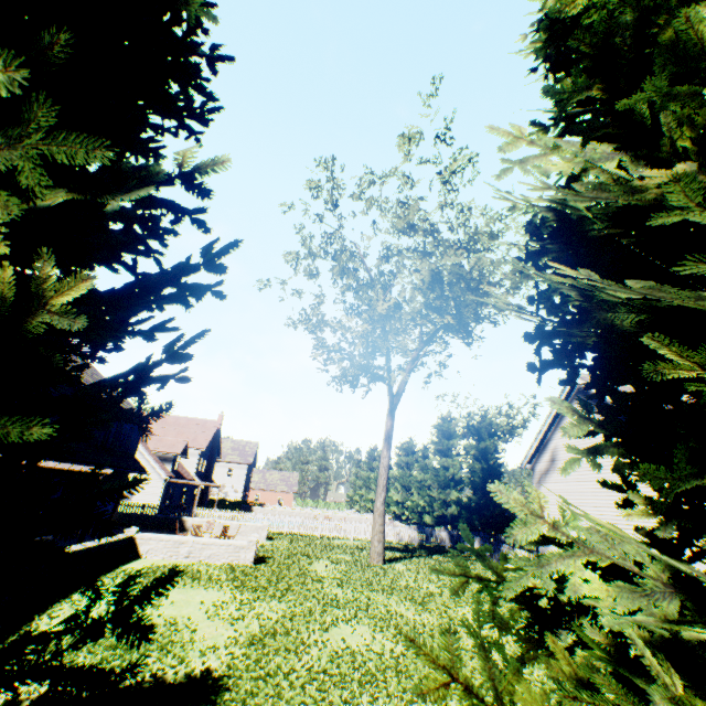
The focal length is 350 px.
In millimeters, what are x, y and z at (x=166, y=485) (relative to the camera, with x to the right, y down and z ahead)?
(-17066, 12132, 32219)

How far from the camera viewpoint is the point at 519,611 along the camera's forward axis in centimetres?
239

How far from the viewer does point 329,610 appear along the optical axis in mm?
10500

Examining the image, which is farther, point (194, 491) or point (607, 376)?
point (194, 491)

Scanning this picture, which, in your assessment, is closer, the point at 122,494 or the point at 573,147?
the point at 122,494

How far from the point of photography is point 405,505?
158 ft

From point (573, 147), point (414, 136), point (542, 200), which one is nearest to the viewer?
point (542, 200)

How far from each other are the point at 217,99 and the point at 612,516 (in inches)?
820

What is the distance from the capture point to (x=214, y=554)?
15.0 metres

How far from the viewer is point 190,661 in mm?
7426

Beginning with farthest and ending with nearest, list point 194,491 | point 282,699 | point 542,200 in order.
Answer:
point 194,491 > point 282,699 > point 542,200

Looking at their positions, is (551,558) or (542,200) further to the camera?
(542,200)

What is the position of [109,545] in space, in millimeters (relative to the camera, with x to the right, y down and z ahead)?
(-8866, 7017, 12867)

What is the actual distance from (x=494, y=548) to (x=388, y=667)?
1800 cm

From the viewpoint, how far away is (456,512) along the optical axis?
36.5 meters

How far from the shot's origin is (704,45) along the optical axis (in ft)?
5.96

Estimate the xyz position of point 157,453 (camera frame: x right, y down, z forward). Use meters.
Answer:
(-18.72, 9.65, 33.75)

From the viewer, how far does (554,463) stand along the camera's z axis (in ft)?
66.2

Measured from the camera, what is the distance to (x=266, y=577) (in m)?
13.2

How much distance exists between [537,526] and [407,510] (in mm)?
49997

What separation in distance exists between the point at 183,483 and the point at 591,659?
42045 millimetres

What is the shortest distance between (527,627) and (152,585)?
232cm

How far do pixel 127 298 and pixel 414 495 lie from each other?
168 ft
